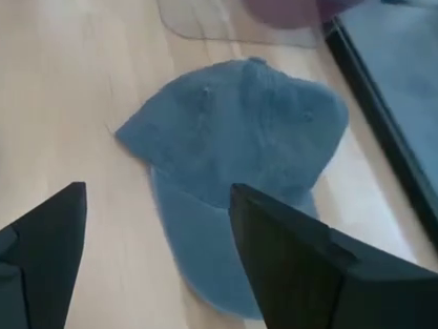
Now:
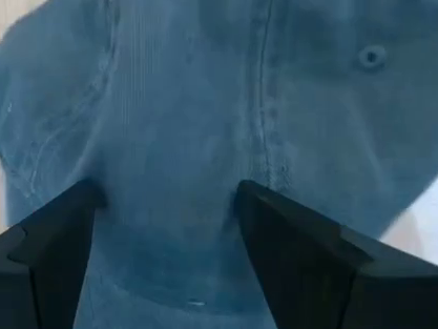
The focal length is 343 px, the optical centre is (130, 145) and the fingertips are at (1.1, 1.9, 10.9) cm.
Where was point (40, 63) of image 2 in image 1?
[168, 119]
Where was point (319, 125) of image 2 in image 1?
[289, 137]
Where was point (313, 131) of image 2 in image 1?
[287, 140]
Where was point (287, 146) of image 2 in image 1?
[281, 148]
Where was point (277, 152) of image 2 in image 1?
[278, 150]
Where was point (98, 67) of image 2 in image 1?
[198, 119]
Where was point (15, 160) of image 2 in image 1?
[161, 161]
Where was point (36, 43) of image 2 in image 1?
[163, 110]
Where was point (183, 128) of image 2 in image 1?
[237, 141]
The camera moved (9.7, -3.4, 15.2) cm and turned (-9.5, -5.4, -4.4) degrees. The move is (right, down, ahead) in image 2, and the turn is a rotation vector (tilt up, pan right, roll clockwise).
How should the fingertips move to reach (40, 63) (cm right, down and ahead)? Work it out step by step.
In image 1: (168, 119)
Lens distortion: small
With the camera's turn undone = (168, 119) rotated by (9.5, 5.4, 4.4) degrees = (207, 64)
Disparity in x = 207 − 40 = 167 px
Pixels from centre = 207 − 130 = 77 px
Depth = (focal length × move right − pixels from centre × move ahead) / disparity = (343 × 9.7 − 77 × 15.2) / 167 = (3327.1 − 1170.4) / 167 = 2156.7 / 167 = 12.9 cm
Right of the camera = (x − centre x) × depth / focal length = (40 − 130) × 12.9 / 343 = -3.4 cm
Down from the camera = (y − centre y) × depth / focal length = (63 − 145) × 12.9 / 343 = -3.1 cm
Offset = (right, down, depth) − fingertips = (-3.4, -3.1, 12.9) − (1.1, 1.9, 10.9) = (-4.5, -5.0, 2.0) cm
Between the fingers? no
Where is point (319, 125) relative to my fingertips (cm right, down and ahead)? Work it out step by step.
In image 1: (289, 137)
Lens distortion: small
With the camera's turn undone = (289, 137) rotated by (9.5, 5.4, 4.4) degrees = (335, 92)
Disparity in y = 92 − 125 = -33 px
Pixels from centre = 92 − 145 = -53 px
Depth = (focal length × move down − pixels from centre × move ahead) / disparity = (343 × (-3.4) − (-53) × 15.2) / (-33) = (-1166.2 − (-805.6)) / (-33) = -360.6 / (-33) = 10.9 cm
Right of the camera = (x − centre x) × depth / focal length = (319 − 130) × 10.9 / 343 = 6.0 cm
Down from the camera = (y − centre y) × depth / focal length = (125 − 145) × 10.9 / 343 = -0.6 cm
Offset = (right, down, depth) − fingertips = (6.0, -0.6, 10.9) − (1.1, 1.9, 10.9) = (4.9, -2.5, 0.0) cm
Between the fingers? no
